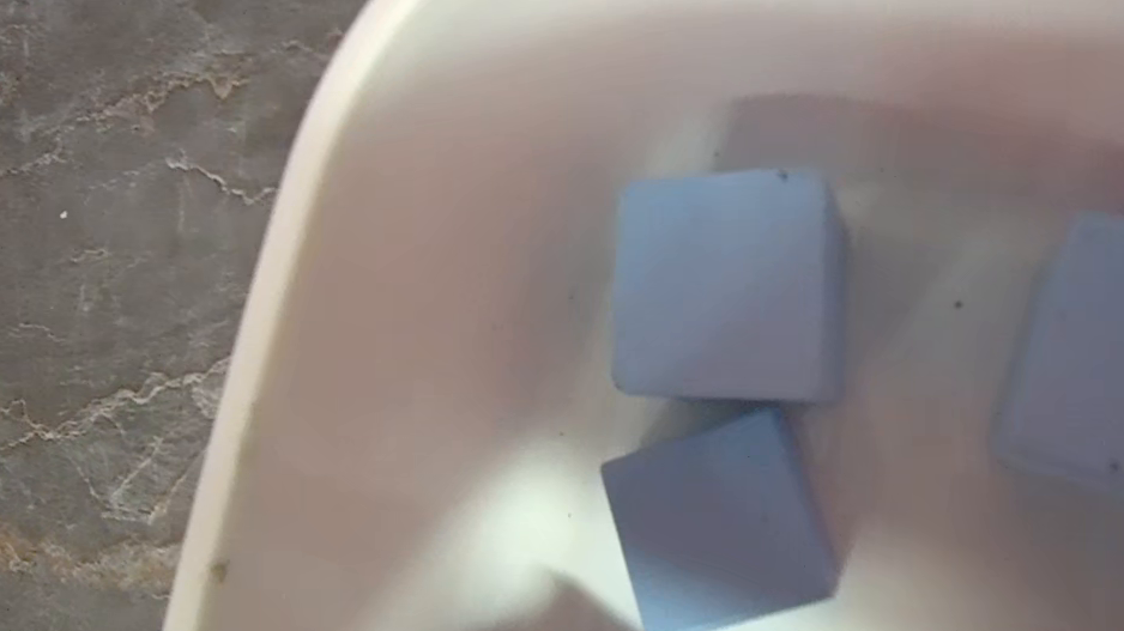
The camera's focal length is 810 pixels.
- Which of the blue brick at [721, 534] or the blue cube at [730, 246] leaves more empty space between itself and the bottom of the image?
= the blue cube
- If the image is read out row by row starting from the top, is the blue cube at [730, 246] reached before the blue brick at [721, 534]?
= yes
